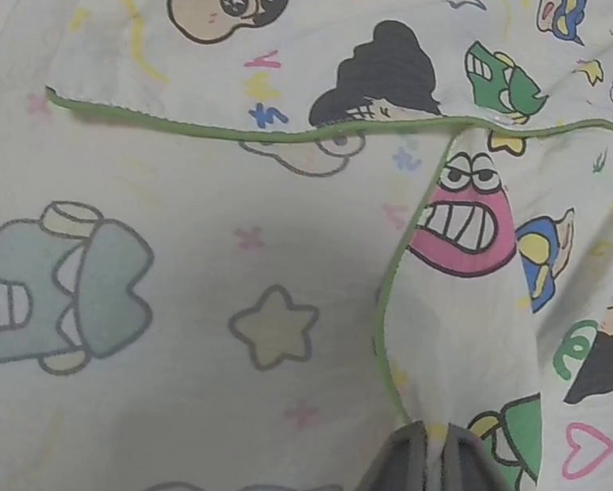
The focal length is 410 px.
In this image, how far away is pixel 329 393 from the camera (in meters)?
0.10

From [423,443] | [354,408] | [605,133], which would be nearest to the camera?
[423,443]

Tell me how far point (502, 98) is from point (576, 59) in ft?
0.24

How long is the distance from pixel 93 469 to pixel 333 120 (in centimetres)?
11.5

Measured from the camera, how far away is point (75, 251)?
0.10 meters

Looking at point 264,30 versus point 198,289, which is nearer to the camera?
point 198,289

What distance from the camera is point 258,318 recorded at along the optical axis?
0.355 ft

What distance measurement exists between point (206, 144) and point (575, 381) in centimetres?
14.2

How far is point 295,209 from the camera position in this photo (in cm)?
11.9

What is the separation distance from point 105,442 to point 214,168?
0.244 ft

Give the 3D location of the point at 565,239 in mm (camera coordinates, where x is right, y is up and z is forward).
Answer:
(96, 1, 133)

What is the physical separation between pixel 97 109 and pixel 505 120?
14.1 cm

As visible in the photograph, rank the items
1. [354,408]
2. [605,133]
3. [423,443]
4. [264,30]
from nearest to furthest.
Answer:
[423,443], [354,408], [264,30], [605,133]

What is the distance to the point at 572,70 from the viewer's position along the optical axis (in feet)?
0.55

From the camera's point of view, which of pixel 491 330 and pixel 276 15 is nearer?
pixel 491 330

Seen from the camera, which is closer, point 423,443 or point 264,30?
point 423,443

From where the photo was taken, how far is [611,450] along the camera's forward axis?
109mm

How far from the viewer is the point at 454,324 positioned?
10.4 cm

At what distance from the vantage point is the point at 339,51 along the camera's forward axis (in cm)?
13.3

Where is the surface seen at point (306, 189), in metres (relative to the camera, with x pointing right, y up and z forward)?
(0.000, 0.016, 0.121)

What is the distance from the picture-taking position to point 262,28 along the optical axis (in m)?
0.13

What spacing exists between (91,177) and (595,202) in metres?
0.18

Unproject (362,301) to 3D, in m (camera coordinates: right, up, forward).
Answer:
(0.015, -0.016, 0.114)
